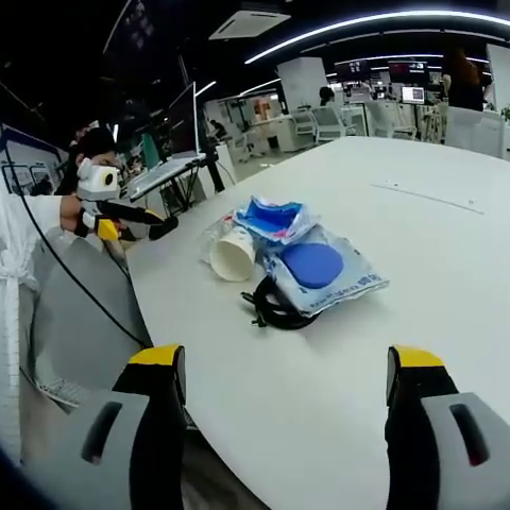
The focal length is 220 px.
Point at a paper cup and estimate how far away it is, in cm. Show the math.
Position in the image: (233, 252)
Edges: (210, 253), (254, 253)
Apparent size = 254 - 210 = 44 px
True size ~ 6.6 cm
Distance = focal length * true size / apparent size = 220 * 6.6 / 44 = 33.0 cm
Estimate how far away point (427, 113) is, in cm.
203.7
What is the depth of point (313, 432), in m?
0.148
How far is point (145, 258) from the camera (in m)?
0.487
